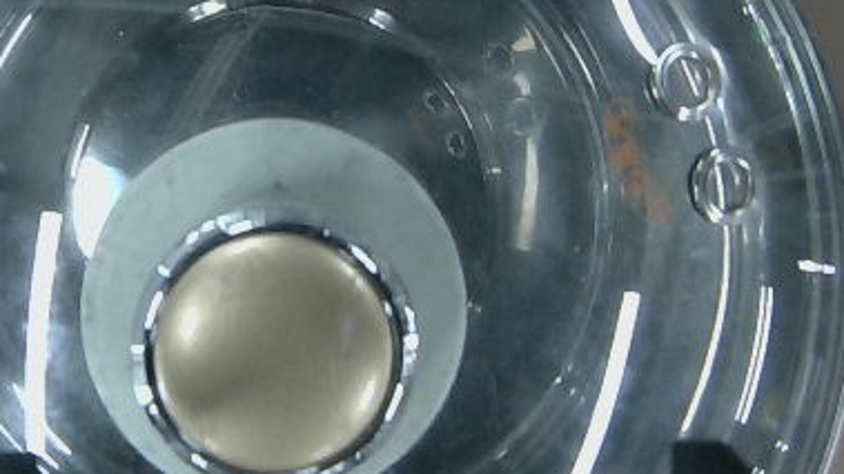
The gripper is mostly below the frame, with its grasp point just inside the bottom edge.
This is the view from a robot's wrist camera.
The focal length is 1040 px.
Measure the sideways offset of the lid at x=283, y=123 from the jaws. In centimetres, please. Answer: left by 1.0
The lid at x=283, y=123: how far in front of the fingers, along the direction the hand points in centimetres? Answer: 2.8
